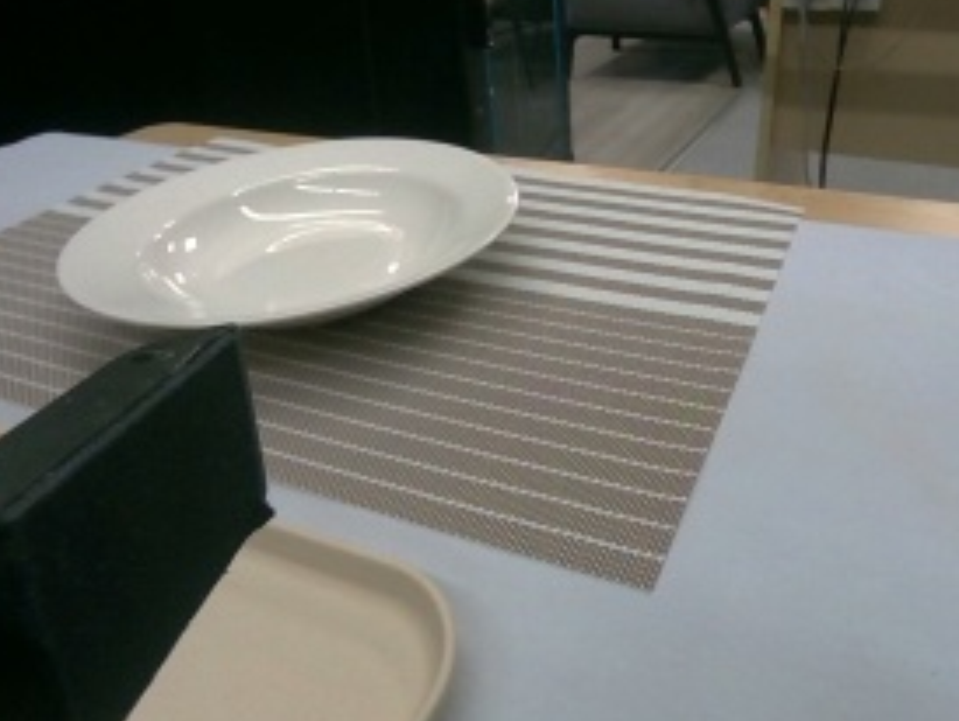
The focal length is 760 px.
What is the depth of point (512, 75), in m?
1.79
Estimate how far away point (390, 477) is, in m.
0.27
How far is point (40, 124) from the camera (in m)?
1.01
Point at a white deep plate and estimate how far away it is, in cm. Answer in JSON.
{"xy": [274, 239], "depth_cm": 41.3}
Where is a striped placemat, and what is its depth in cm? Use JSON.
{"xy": [495, 407], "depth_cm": 29.5}
